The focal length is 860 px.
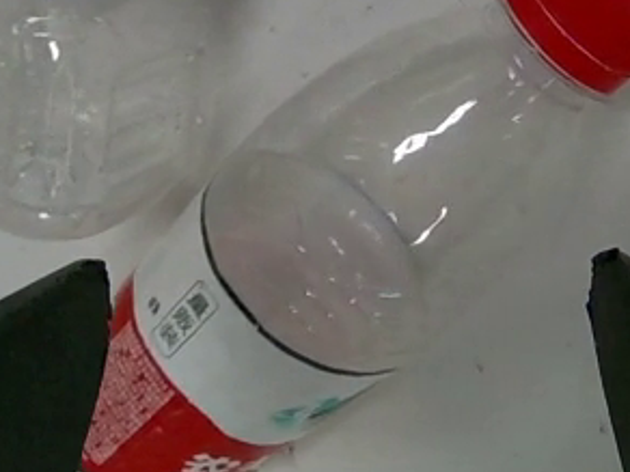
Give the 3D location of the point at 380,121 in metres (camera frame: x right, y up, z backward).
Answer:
(0.016, 0.027, -0.202)

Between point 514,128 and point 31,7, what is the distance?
0.113 m

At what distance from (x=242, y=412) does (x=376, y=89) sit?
0.084 metres

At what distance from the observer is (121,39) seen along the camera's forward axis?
0.195 metres

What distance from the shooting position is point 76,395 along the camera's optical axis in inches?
5.40

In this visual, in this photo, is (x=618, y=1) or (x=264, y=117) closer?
(x=618, y=1)

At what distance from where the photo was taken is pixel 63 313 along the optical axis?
0.131 metres

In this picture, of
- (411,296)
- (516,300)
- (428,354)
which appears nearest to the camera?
(411,296)

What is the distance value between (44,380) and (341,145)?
93 millimetres

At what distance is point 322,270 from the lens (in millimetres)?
184

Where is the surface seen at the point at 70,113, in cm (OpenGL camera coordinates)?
(-5.7, 2.9, -20.3)

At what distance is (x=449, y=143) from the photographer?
201 mm

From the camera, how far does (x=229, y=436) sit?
0.698 feet

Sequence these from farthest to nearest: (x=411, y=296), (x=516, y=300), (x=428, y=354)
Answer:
(x=428, y=354) > (x=516, y=300) > (x=411, y=296)

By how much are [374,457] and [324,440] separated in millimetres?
18

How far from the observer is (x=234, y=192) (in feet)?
0.629

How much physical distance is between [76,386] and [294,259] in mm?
60

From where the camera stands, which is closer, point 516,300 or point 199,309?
point 199,309

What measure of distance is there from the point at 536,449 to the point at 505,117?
95 millimetres

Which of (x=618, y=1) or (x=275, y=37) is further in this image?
(x=275, y=37)

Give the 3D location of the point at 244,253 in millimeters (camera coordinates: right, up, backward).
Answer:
(-15, -3, -186)

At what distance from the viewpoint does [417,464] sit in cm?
26.0

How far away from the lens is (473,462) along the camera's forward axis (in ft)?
0.815
